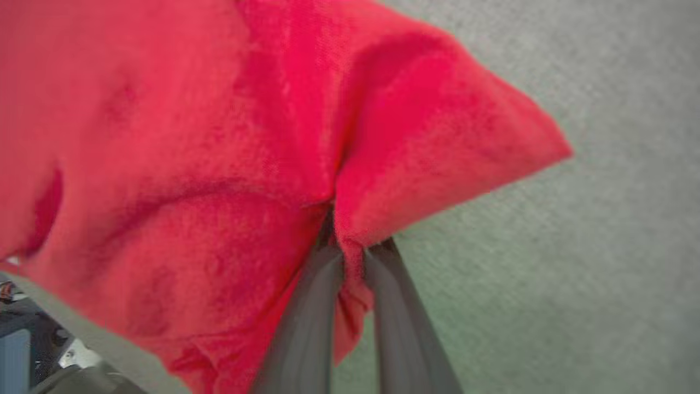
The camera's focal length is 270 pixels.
Check whether the distance from the camera to the point at column 504, row 244 is below 25 cm. Answer: Yes
Tell me the distance between the camera and the point at column 585, row 168. Answer: It's roughly 11.5 cm from the lens.
What depth does the camera see the point at column 487, row 57 at? Answer: Close to 11.0 cm.
For this image, determine the depth of the point at column 471, row 279. Answer: I'd estimate 11.3 cm.
Give an estimate of the distance between the point at column 504, row 244 and the point at column 471, row 279. Answer: approx 2.1 cm
Measure how far the point at column 636, row 299 and the point at column 531, row 263 are from each other. Answer: Roughly 6.2 cm.
How far away from the viewer does the point at column 636, row 299 sit? Answer: That's 12.0 cm.
Please tell me the depth of the point at column 504, row 35 as seen from the camera. Answer: That's 11.0 cm.
